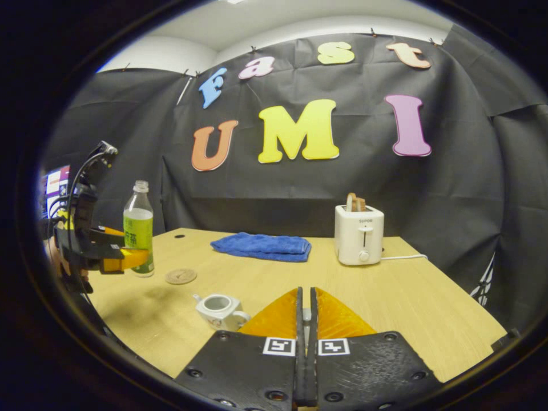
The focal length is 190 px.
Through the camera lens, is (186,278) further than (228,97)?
No

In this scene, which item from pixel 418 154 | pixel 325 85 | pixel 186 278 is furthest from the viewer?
pixel 325 85

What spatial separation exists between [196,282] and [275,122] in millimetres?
769

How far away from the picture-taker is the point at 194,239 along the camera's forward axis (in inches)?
31.27

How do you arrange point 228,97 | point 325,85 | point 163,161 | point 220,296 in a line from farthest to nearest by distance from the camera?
point 163,161, point 228,97, point 325,85, point 220,296

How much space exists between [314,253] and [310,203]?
9.41 inches

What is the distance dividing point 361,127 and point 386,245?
1.728ft

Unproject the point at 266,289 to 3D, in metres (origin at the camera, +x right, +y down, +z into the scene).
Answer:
(-0.026, 0.217, 0.376)

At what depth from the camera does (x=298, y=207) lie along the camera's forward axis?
74.3cm

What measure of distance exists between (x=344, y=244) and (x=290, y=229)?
34.0cm

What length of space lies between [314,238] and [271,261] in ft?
0.854

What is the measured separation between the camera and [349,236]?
0.443 meters

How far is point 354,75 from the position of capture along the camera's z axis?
569 millimetres

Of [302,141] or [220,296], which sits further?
[302,141]

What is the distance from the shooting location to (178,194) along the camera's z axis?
41.13 inches

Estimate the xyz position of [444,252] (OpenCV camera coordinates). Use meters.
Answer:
(0.661, 0.212, 0.455)

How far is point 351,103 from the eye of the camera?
23.44 inches

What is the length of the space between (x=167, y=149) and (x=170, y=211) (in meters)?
0.475

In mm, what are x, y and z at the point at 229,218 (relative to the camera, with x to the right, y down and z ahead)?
(-226, 70, 886)

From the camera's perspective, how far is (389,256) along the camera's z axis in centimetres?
45.6

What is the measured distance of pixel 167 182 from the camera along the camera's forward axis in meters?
1.047

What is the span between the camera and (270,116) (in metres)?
0.766

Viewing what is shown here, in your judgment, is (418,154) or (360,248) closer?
(360,248)
